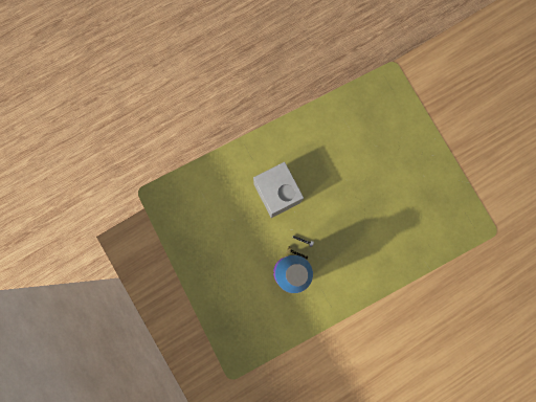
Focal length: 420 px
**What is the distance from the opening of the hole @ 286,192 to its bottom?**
8 mm

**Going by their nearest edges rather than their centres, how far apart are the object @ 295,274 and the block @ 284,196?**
73 mm

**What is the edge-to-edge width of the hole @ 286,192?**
29 mm

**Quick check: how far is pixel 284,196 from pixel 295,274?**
169 mm

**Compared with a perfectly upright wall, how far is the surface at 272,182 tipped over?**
89 deg

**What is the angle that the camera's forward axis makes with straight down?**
8 deg

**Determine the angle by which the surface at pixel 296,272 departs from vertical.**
90 deg

